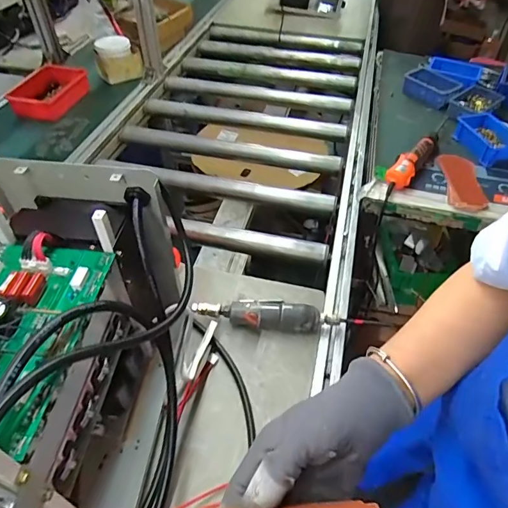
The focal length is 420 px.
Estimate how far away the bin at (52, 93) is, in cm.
114.9
